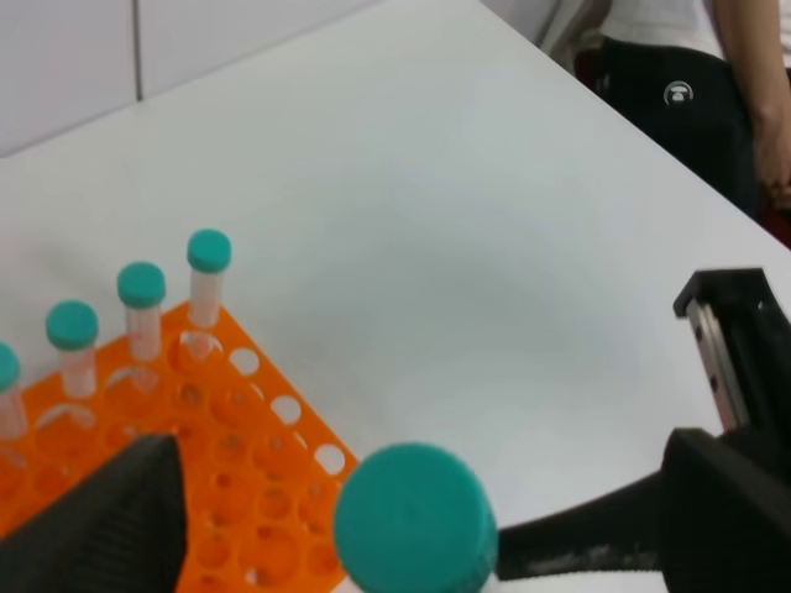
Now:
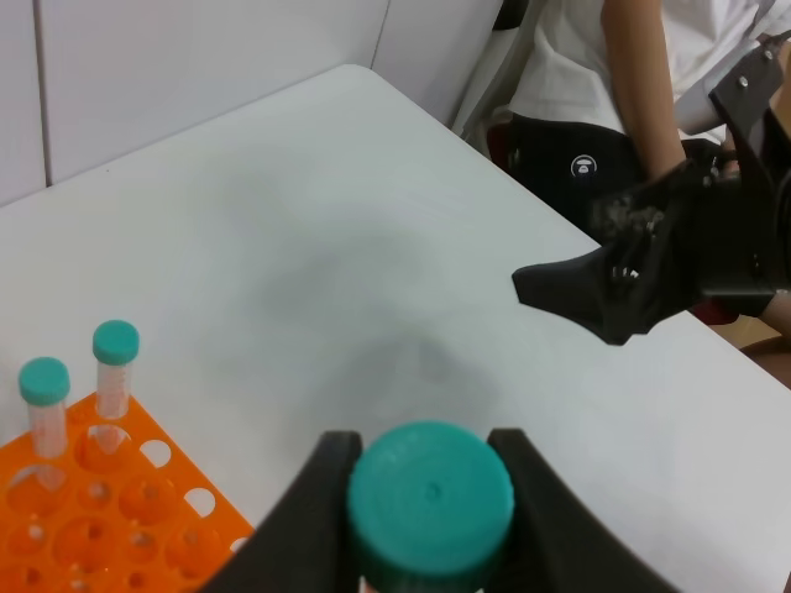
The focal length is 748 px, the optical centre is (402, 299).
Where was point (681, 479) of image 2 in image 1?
hidden
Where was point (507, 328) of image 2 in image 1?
[591, 257]
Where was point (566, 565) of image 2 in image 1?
on the gripper
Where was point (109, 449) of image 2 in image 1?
[200, 355]
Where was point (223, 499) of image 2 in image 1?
[308, 408]
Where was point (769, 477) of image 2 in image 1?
out of view
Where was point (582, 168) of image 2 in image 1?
[677, 96]
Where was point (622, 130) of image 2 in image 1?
[722, 55]
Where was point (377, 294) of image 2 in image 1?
[459, 218]
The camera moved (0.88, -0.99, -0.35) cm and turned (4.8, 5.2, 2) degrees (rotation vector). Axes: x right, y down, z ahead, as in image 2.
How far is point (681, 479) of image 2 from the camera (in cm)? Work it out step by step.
Same point in image 1: hidden, so can't triangulate
Estimated depth ≈ 52.2 cm
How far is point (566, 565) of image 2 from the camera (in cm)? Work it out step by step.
Same point in image 1: it moves with the camera, so can't triangulate
Estimated depth ≈ 8.2 cm
